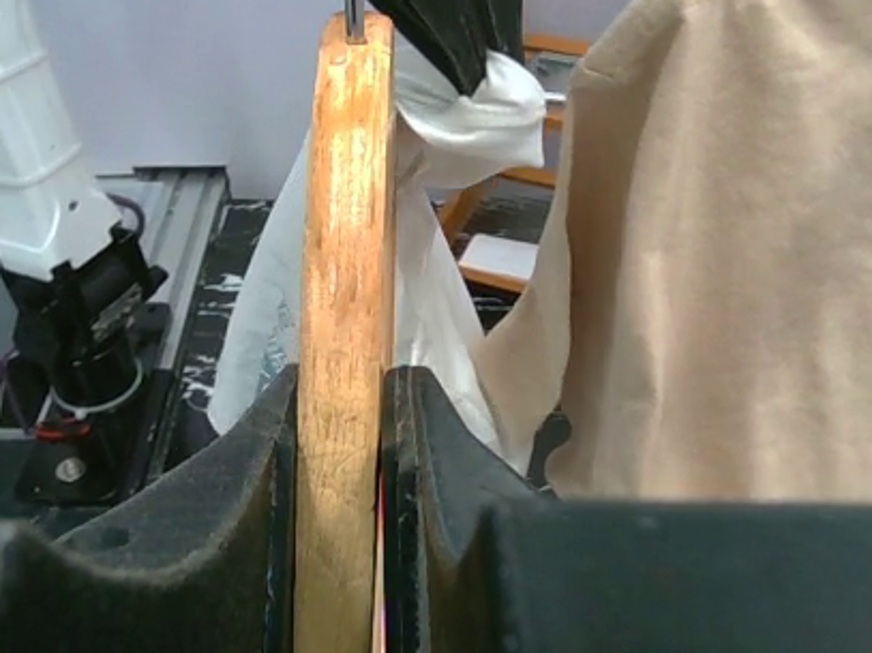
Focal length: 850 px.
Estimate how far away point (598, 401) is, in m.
0.336
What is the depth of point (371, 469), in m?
0.109
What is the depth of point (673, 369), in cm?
30.2
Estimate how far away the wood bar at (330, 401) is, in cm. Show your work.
Physical span ≈ 1.1 cm
Endpoints: (298, 401), (379, 403)
Span in pixels = sqrt((379 - 298)^2 + (403 - 401)^2) = 81 px
Distance = focal length * physical span / span in pixels = 850 * 1.1 / 81 = 11.5 cm
